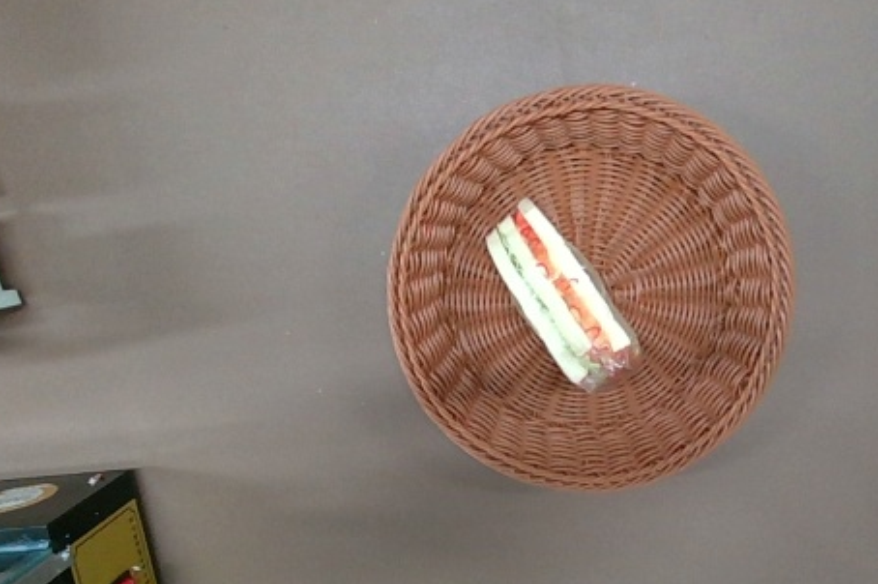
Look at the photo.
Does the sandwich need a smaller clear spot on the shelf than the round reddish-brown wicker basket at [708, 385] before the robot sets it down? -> yes
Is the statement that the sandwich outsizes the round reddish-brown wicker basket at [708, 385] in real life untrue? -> yes
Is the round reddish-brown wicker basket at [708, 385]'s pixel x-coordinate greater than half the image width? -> yes
